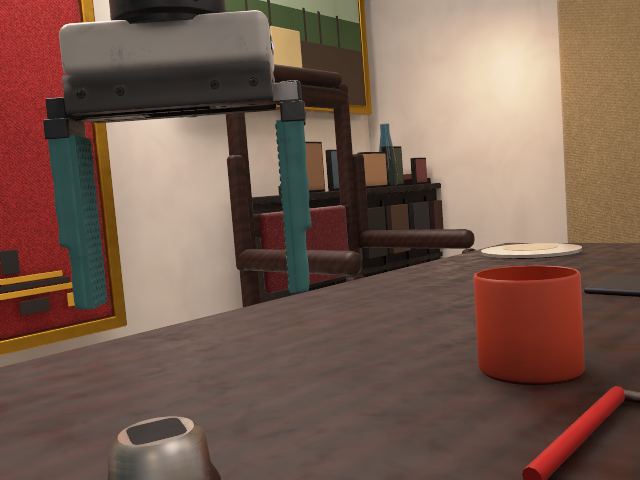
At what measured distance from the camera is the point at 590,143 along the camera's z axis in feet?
10.366

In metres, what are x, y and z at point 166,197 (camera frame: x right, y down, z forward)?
(-0.835, -0.231, 3.228)

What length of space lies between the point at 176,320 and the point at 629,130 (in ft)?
8.473

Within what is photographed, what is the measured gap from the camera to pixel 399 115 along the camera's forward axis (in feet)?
14.011

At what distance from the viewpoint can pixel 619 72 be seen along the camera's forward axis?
3024 mm

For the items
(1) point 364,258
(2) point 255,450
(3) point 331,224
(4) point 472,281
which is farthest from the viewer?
(1) point 364,258

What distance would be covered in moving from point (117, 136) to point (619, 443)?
2982mm

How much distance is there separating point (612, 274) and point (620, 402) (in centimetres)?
63.4

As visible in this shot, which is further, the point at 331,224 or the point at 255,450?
the point at 331,224

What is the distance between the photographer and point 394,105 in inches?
168.94

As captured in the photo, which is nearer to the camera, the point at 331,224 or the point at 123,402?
the point at 123,402

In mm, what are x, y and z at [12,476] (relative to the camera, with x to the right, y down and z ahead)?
(-211, 162, 407)

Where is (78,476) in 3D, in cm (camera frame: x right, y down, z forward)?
(-16.3, 15.9, 40.0)

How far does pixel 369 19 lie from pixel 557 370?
13.883ft

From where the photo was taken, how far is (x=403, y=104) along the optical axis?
4.237m

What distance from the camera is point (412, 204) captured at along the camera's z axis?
3865mm

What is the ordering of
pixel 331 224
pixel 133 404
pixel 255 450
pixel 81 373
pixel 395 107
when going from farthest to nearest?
pixel 395 107 > pixel 331 224 > pixel 81 373 > pixel 133 404 > pixel 255 450

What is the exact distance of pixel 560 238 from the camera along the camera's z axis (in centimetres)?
356.8

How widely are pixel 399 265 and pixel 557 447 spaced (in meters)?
3.442

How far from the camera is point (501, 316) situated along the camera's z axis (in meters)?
0.511

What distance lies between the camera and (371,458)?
392 millimetres

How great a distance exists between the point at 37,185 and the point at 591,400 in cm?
257.6

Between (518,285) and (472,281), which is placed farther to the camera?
(472,281)
